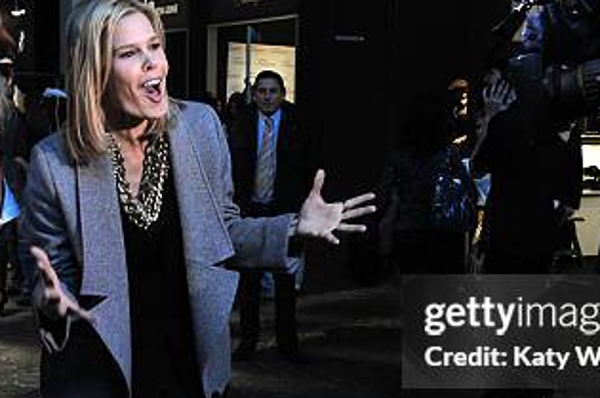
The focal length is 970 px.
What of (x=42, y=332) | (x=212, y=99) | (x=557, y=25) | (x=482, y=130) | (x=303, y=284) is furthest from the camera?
(x=212, y=99)

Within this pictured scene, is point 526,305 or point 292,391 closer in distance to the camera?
point 526,305

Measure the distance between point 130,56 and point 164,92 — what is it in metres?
0.13

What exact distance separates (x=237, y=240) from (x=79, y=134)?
494 millimetres

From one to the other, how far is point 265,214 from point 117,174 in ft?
14.5

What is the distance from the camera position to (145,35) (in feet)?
8.21

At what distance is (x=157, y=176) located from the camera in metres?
2.55

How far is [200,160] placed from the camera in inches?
101

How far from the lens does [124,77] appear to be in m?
2.47

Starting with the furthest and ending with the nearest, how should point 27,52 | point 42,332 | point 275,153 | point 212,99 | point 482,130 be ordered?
point 27,52 → point 212,99 → point 275,153 → point 482,130 → point 42,332

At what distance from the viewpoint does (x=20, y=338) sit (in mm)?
7158

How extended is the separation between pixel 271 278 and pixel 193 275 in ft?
20.0

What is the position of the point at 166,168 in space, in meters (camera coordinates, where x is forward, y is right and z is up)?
(2.56, -0.35, 0.08)

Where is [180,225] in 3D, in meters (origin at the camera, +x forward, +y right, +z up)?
(2.51, -0.31, -0.07)

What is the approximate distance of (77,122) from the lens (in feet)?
8.06

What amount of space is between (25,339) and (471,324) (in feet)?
18.6

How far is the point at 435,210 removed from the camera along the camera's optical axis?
5.93 meters

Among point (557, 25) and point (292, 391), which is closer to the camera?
point (557, 25)

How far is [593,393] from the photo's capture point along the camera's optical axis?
19.5 feet

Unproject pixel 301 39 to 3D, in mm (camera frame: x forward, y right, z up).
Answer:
(11156, 21, 1847)

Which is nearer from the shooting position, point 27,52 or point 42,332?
point 42,332

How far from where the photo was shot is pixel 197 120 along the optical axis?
263 cm

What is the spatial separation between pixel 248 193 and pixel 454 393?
2140 millimetres
